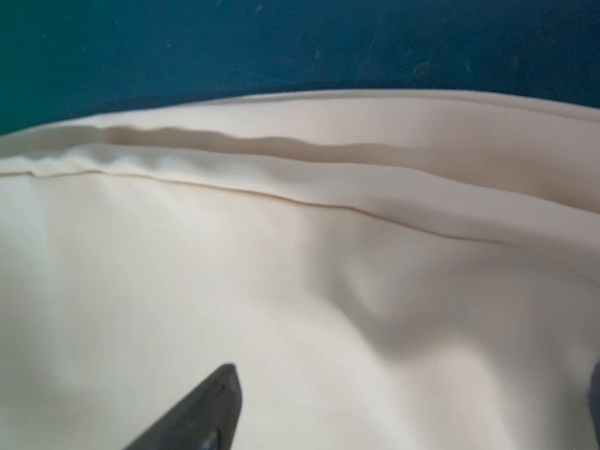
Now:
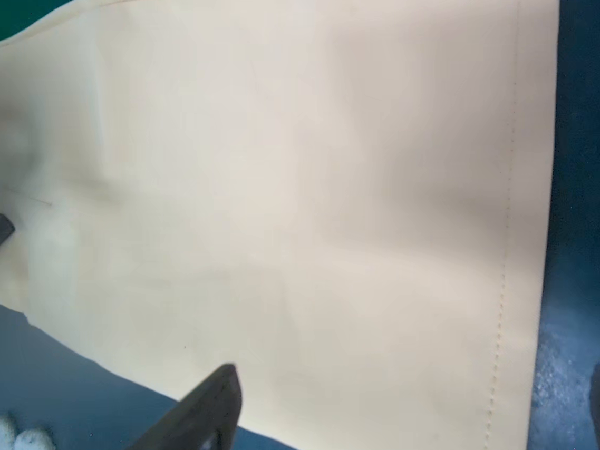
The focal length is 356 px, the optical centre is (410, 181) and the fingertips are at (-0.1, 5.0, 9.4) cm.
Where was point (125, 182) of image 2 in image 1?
[90, 393]
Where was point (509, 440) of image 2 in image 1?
out of view
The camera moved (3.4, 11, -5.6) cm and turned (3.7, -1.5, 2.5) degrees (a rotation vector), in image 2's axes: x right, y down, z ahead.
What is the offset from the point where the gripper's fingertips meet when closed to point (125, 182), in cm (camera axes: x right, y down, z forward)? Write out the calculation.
Match in image 1: (90, 393)
Lens distortion: small
With the camera's turn undone = (90, 393) rotated by (-3.7, 1.5, -2.5) degrees = (103, 434)
Disparity in y = 434 - 182 = 252 px
Pixels from centre = 434 - 181 = 253 px
Depth = (focal length * move down - pixels from centre * move ahead) / disparity = (356 * 11 - 253 * (-5.6)) / 252 = (3916 - (-1416.8)) / 252 = 5332.8 / 252 = 21.2 cm
Right of the camera = (x - centre x) * depth / focal length = (125 - 410) * 21.2 / 356 = -17.0 cm
Down from the camera = (y - centre y) * depth / focal length = (182 - 181) * 21.2 / 356 = 0.1 cm
From the fingertips = (right, down, depth) - fingertips = (-17.0, 0.1, 21.2) - (-0.1, 5.0, 9.4) = (-16.9, -4.9, 11.8) cm
Would closing now pinch that exact spot? no
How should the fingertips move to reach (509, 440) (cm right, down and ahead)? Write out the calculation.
Match in image 1: out of view, so can't triangulate
Estimated depth: about 14.9 cm
Right of the camera: about 4.1 cm
Down from the camera: about 10.2 cm
From the fingertips = (right, down, depth) - fingertips = (4.1, 10.2, 14.9) - (-0.1, 5.0, 9.4) = (4.2, 5.2, 5.5) cm
Would closing now pinch that exact spot? no
